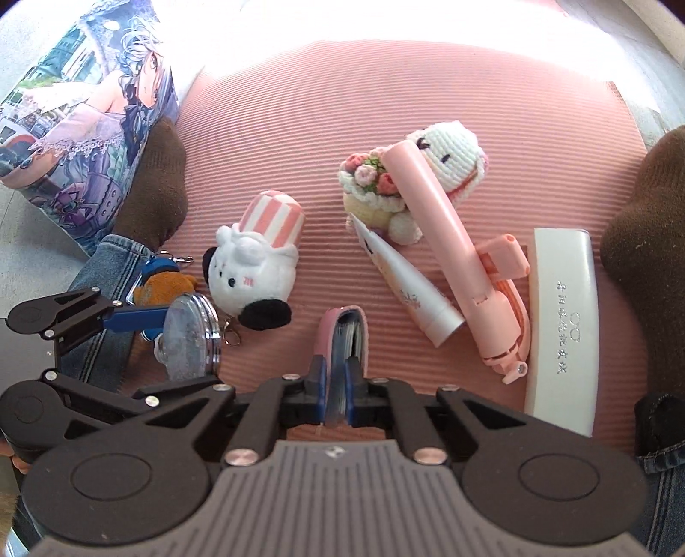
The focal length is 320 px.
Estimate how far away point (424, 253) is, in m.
0.261
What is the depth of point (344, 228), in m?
0.294
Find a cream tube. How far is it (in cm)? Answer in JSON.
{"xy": [411, 291], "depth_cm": 21.2}
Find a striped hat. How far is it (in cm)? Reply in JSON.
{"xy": [273, 220], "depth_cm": 25.3}
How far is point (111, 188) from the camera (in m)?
0.313
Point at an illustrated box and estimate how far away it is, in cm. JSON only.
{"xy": [86, 129], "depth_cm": 22.6}
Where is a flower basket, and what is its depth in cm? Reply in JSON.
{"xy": [367, 175], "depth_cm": 21.9}
